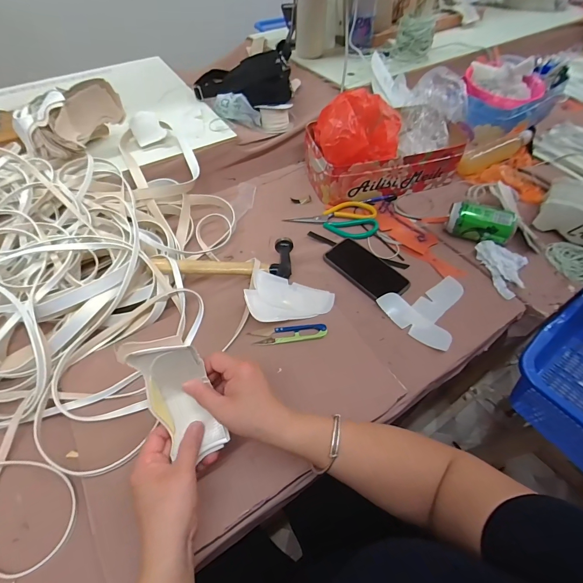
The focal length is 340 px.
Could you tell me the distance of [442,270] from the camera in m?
0.614

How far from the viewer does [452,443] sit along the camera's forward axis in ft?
3.420

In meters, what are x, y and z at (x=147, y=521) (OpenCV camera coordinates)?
(-0.132, 0.210, 0.308)

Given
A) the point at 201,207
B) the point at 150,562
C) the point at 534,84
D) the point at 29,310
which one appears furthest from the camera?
the point at 534,84

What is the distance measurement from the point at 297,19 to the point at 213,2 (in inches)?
34.17

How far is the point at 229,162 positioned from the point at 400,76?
51.3cm

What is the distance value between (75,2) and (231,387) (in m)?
1.981

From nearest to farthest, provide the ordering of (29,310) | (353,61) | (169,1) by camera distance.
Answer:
(29,310) < (353,61) < (169,1)

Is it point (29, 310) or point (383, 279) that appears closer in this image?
point (29, 310)

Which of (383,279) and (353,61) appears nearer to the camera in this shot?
(383,279)

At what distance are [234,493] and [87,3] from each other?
6.675ft

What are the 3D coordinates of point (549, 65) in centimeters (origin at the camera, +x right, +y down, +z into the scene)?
(67.5, -59.0, 88.0)

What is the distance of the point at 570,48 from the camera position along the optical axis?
111.7 cm

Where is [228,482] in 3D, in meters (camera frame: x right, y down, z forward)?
(-0.075, 0.227, 0.399)

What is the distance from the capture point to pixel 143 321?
0.527 metres

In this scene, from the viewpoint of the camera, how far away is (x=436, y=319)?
0.543 metres

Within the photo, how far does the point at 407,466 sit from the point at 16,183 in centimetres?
74.3

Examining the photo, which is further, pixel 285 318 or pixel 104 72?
pixel 104 72

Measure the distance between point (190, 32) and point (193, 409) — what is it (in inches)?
71.51

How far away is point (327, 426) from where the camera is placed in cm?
36.0

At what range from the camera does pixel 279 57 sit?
2.552 feet

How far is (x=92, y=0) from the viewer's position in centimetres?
147.8

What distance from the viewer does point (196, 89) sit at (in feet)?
2.644
